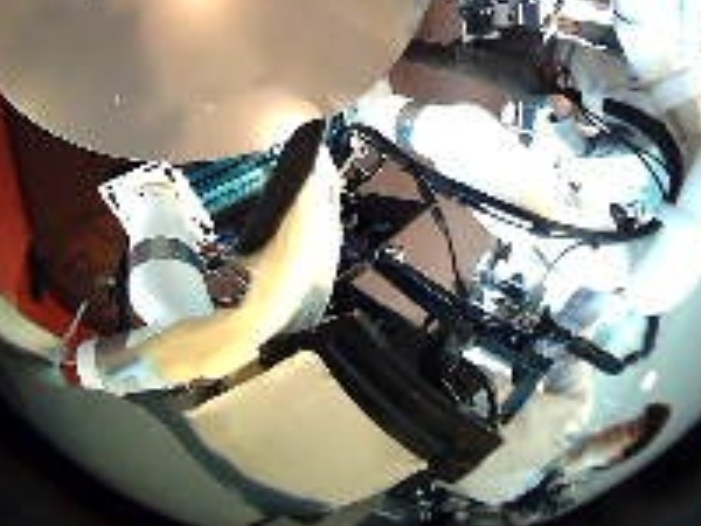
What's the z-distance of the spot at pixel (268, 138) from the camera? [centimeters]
34.7 cm.
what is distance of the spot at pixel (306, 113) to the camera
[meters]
0.354 m.
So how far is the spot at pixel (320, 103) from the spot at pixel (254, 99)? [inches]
4.3 in.
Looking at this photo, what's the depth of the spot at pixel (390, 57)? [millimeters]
368 mm.
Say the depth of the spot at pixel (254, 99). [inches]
11.7 in.
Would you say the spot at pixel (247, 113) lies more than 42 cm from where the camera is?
Nope.
